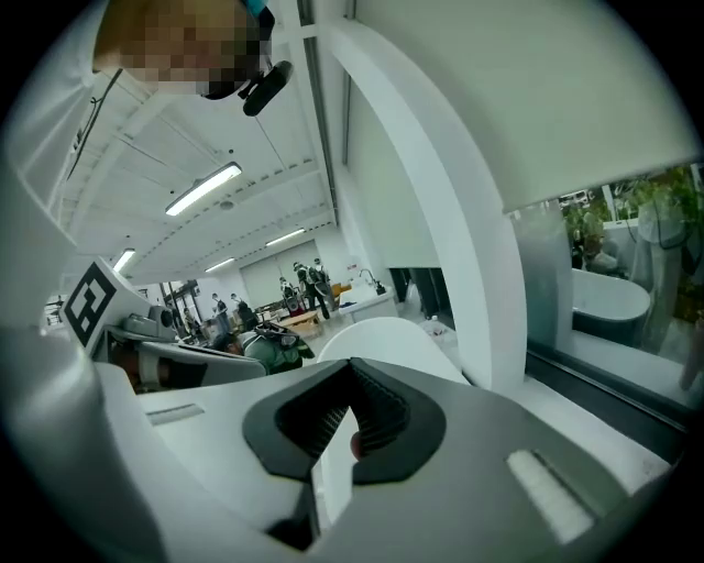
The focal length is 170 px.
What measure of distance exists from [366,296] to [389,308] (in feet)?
0.839

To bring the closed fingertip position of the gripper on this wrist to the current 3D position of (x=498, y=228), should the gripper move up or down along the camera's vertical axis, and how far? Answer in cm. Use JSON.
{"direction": "up", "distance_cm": 21.2}

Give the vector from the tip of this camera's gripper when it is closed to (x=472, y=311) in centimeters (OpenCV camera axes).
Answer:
(41.4, 6.0, 40.1)

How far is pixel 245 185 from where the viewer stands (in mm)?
2123

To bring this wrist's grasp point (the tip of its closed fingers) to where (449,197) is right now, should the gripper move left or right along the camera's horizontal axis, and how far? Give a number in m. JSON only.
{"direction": "right", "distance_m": 0.290}

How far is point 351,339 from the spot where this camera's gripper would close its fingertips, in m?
1.189

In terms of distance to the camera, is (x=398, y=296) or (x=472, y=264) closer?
(x=472, y=264)

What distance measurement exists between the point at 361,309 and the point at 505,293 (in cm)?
115.0

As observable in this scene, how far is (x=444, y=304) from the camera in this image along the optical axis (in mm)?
1427

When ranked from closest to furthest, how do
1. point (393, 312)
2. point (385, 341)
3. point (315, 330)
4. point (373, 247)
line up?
1. point (385, 341)
2. point (393, 312)
3. point (373, 247)
4. point (315, 330)

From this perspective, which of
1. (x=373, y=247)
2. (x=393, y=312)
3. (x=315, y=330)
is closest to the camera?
(x=393, y=312)

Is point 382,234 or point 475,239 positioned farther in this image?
point 382,234

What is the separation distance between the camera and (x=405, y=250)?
1.307 m

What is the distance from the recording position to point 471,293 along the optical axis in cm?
48.9

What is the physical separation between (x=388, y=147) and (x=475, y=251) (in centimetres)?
89.0

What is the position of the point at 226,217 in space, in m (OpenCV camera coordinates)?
(-2.528, -1.214, 2.659)

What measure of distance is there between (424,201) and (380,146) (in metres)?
0.767

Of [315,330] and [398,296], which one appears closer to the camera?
[398,296]

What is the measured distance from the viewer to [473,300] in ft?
1.602

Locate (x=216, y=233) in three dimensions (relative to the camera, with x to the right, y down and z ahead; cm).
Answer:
(-313.8, -102.9, 303.8)

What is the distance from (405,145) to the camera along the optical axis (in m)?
0.513

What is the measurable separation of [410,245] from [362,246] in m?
1.118

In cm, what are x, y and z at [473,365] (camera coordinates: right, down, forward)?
(48.7, 35.8, 56.1)

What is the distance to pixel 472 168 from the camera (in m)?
0.396

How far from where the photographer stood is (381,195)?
1355mm

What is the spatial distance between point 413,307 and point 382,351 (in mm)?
709

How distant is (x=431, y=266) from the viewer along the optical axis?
996mm
